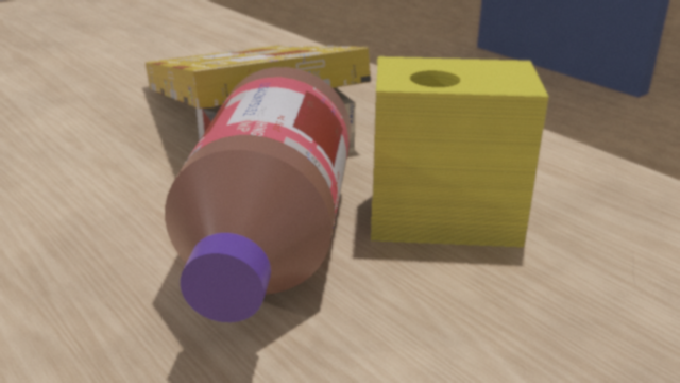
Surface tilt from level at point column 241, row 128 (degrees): 8
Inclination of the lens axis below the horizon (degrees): 29
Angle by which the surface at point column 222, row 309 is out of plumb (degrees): 0
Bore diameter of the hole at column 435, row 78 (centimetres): 2.3
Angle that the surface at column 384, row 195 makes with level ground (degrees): 90
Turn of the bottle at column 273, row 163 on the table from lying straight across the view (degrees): 84
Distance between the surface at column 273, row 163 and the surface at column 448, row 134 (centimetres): 8.5
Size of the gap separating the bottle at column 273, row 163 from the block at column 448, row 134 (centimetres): 1.3
